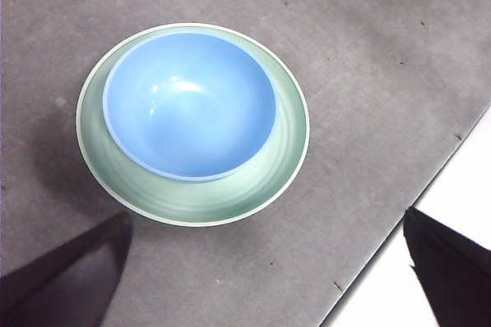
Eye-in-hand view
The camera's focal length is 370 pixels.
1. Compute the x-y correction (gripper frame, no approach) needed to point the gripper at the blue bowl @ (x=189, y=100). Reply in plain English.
The alignment correction needed for the blue bowl @ (x=189, y=100) in the gripper frame is 7.7 centimetres left and 2.6 centimetres down.
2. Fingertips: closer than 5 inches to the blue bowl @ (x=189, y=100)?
No
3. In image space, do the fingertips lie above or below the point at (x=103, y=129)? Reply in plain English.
The fingertips appear below the point at (x=103, y=129) in the camera image.
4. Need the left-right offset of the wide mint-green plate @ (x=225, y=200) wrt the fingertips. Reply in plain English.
Seen from the wrist camera, the wide mint-green plate @ (x=225, y=200) is offset from the fingertips by 3.6 centimetres left.
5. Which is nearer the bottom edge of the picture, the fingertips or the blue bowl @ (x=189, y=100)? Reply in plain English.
The fingertips are closer to the bottom edge than the blue bowl @ (x=189, y=100).
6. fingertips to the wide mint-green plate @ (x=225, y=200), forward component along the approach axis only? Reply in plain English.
The remaining forward travel before the fingers are even with the wide mint-green plate @ (x=225, y=200) is 15.5 centimetres.
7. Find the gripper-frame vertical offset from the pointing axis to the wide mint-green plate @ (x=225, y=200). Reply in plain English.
The gripper's vertical error to the wide mint-green plate @ (x=225, y=200), expressed in its own frame, is 8.6 centimetres down.
